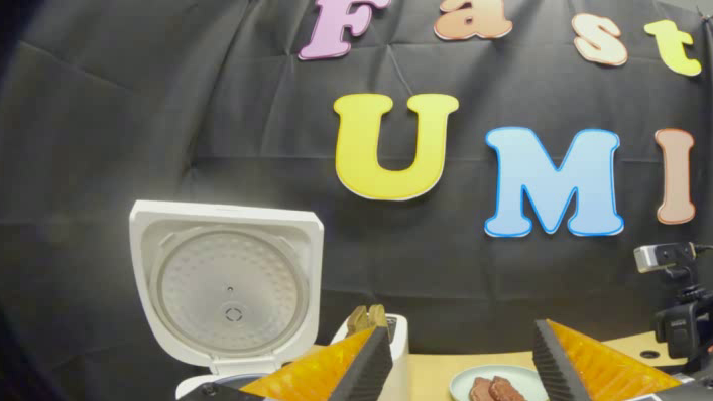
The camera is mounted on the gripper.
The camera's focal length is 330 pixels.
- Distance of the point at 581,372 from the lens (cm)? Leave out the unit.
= 7.8
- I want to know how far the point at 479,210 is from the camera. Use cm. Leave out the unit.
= 77.5
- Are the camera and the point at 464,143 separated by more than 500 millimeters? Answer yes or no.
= Yes.
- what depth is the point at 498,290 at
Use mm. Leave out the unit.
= 741
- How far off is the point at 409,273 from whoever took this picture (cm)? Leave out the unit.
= 81.6
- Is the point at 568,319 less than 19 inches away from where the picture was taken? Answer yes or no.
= No.
